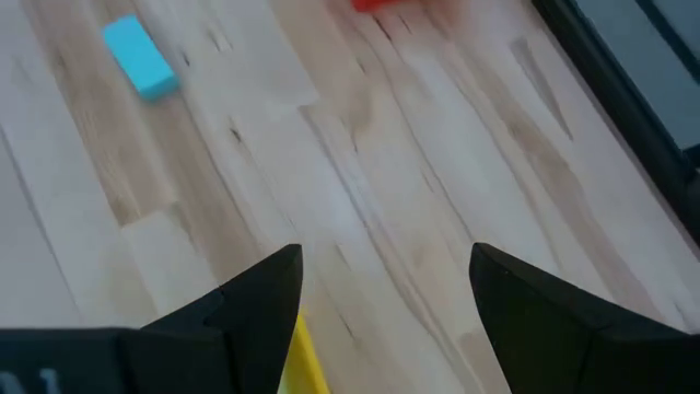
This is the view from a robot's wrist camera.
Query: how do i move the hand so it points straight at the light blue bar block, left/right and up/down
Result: Left 16.8 centimetres, up 5.9 centimetres
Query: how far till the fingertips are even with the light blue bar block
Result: 18.7 centimetres
